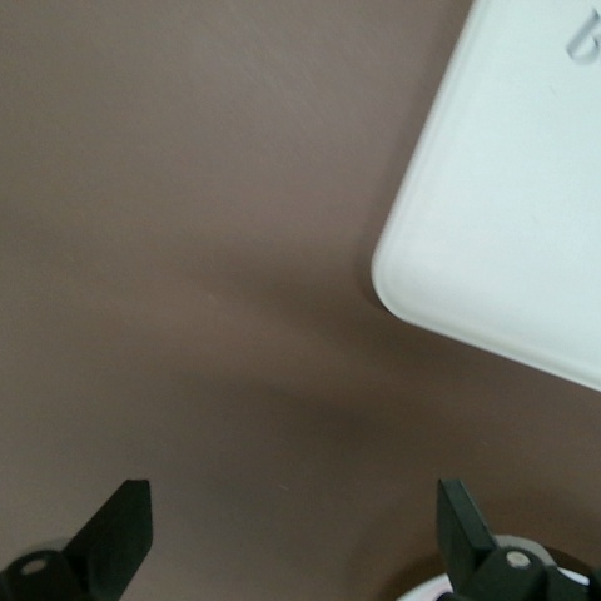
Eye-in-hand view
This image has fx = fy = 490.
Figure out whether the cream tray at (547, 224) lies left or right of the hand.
Right

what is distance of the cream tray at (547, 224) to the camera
31.2 cm

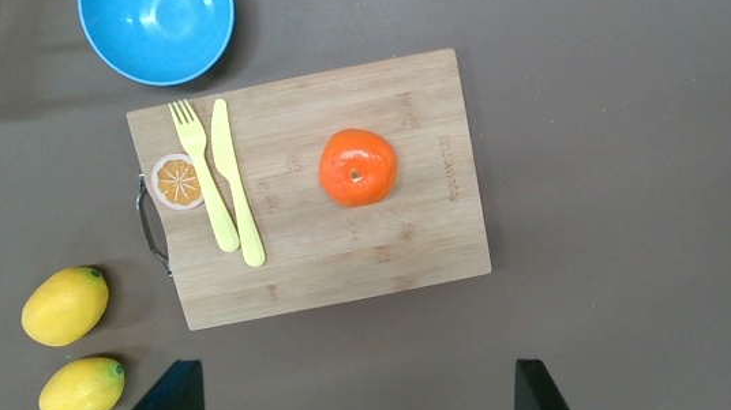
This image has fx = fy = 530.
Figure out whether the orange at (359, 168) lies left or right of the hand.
Left

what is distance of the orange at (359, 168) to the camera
47.7 cm

